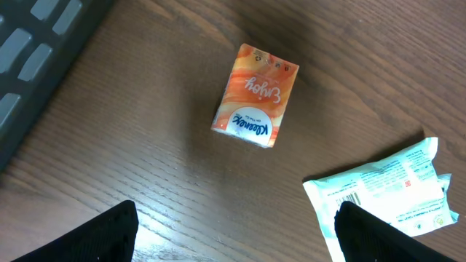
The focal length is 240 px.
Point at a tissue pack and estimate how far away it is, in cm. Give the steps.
Pixel: (256, 96)
Endpoints: (241, 138), (271, 55)
Apparent size = √((271 − 241)² + (138 − 55)²) = 88 px
Real size ≈ 7.4 cm
Depth = focal length × real size ÷ apparent size = 240 × 7.4 ÷ 88 = 20.2 cm
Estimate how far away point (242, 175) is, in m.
0.215
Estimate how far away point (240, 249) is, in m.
0.211
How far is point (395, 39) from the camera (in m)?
0.245
